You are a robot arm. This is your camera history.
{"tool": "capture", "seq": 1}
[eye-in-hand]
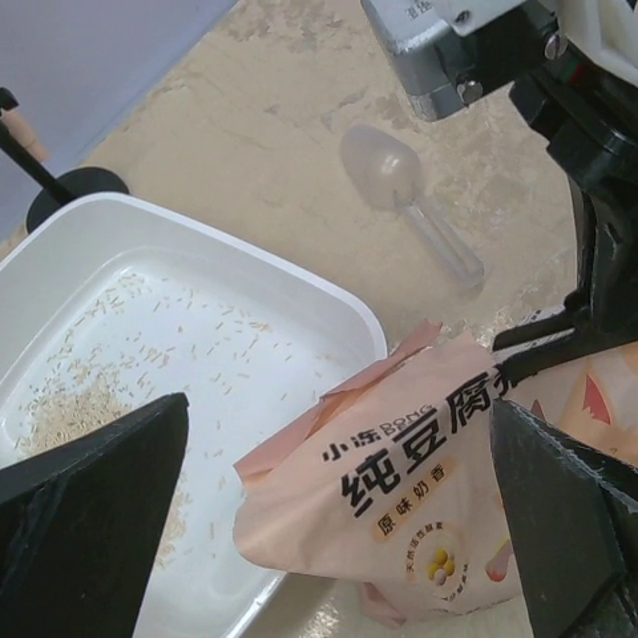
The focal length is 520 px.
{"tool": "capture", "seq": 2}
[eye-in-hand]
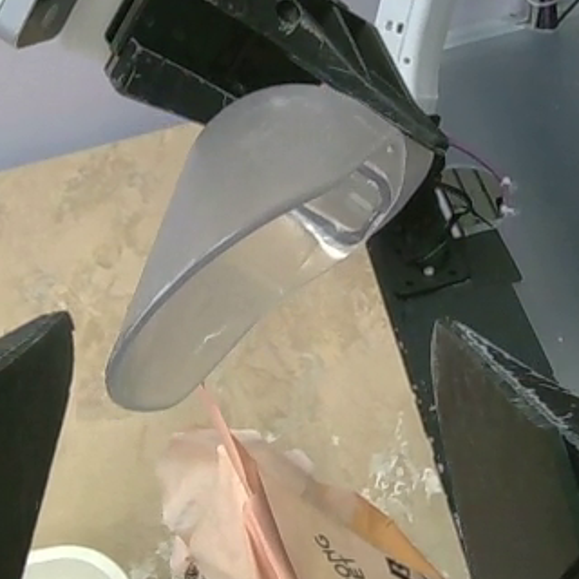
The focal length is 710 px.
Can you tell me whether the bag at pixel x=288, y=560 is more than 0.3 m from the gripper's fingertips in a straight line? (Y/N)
N

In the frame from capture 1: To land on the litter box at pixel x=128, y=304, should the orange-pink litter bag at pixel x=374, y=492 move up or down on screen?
up

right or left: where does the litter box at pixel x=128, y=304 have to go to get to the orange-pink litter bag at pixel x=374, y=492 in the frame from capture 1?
right

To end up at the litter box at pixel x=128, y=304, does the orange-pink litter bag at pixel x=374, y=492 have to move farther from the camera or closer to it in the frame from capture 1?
farther

